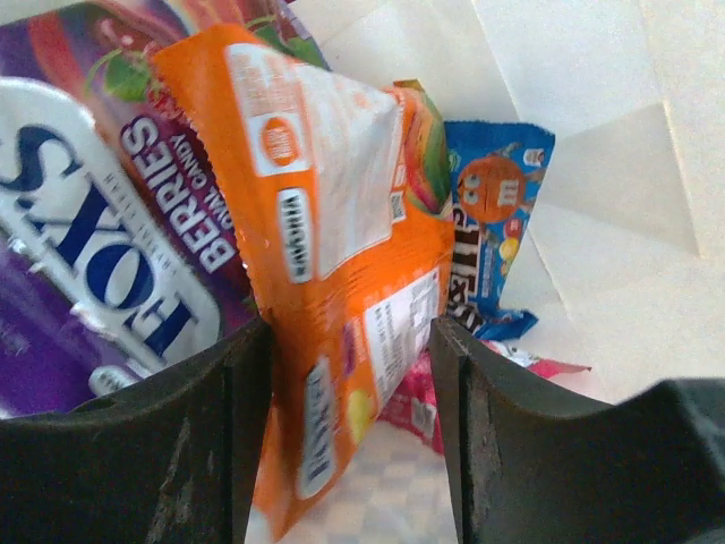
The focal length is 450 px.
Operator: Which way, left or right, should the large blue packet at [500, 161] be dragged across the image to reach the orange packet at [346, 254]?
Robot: left
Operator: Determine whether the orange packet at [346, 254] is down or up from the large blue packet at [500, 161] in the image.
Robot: down
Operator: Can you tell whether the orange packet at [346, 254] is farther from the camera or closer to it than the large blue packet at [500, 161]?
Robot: closer
